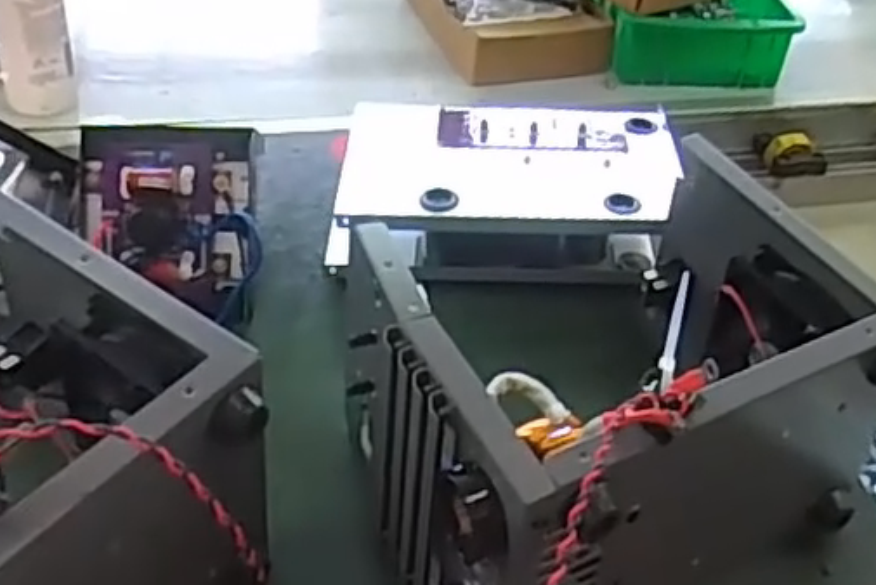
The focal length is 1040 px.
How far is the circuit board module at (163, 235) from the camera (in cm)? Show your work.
Edge pixels: (230, 127), (230, 328)
Physical size ≈ 12.3 cm
Size in the image = 328 - 127 = 201 px
Distance from the camera = focal length * physical size / size in the image = 1040 * 12.3 / 201 = 63.6 cm
